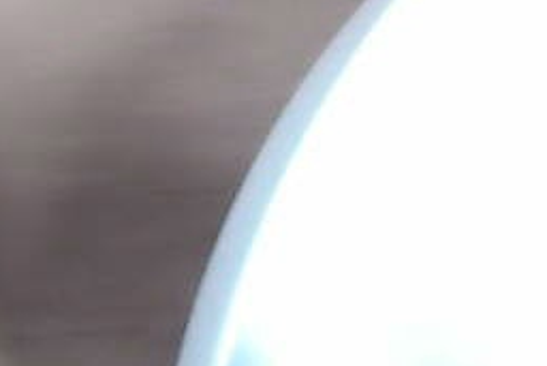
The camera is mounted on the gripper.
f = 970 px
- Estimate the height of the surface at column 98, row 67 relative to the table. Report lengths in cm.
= 0.0
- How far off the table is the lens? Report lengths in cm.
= 26.0
